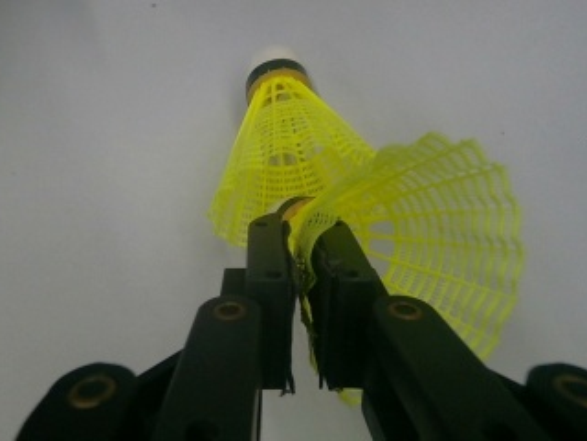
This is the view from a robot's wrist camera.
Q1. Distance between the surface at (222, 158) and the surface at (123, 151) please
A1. approximately 44 millimeters

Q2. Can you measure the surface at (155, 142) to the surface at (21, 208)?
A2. approximately 63 millimeters

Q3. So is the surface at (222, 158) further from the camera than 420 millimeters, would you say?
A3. no

